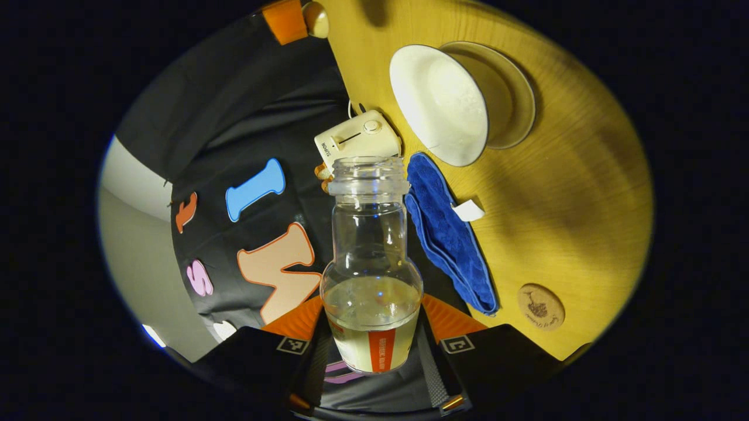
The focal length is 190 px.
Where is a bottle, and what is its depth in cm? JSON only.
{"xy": [370, 285], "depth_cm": 8.8}
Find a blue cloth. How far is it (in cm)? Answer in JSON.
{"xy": [446, 233], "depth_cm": 30.9}
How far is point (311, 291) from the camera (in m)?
0.473
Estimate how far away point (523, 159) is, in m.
0.098
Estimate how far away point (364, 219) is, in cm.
8.8
